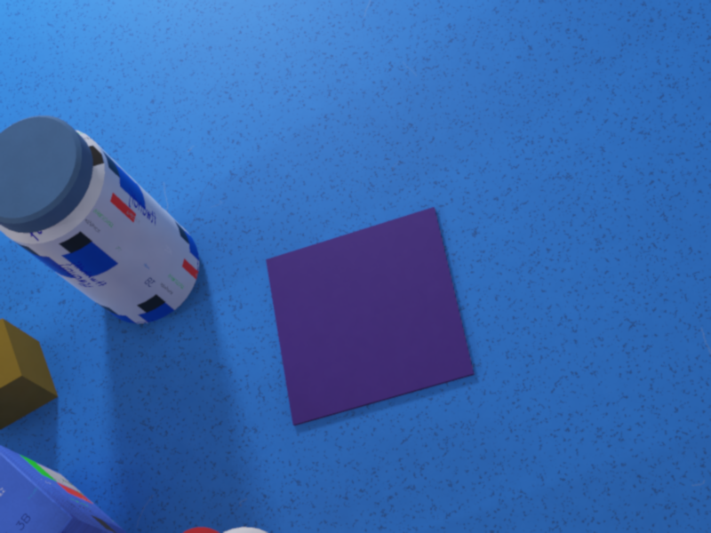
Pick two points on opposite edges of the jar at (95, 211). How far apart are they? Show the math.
Actual size ≈ 6.1 cm
Edges: (52, 269), (125, 172)
Apparent size = √((125 − 52)² + (269 − 172)²) = 121 px
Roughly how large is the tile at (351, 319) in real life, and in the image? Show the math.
Actual size ≈ 9.9 cm
Edges: (279, 340), (454, 290)
Apparent size = √((454 − 279)² + (340 − 290)²) = 182 px
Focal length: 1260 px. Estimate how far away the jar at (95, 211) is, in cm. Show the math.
Depth = focal length × actual size ÷ apparent size = 1260 × 6.1 ÷ 121 = 63.5 cm
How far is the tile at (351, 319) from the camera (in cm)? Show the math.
Depth = focal length × actual size ÷ apparent size = 1260 × 9.9 ÷ 182 = 68.5 cm
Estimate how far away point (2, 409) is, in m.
0.70
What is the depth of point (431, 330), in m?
0.66
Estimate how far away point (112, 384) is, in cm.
70.9
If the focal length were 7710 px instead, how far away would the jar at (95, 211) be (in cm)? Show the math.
Depth = focal length × actual size ÷ apparent size = 7710 × 6.1 ÷ 121 = 388.7 cm
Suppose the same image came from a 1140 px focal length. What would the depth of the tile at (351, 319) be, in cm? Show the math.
Depth = focal length × actual size ÷ apparent size = 1140 × 9.9 ÷ 182 = 62.0 cm
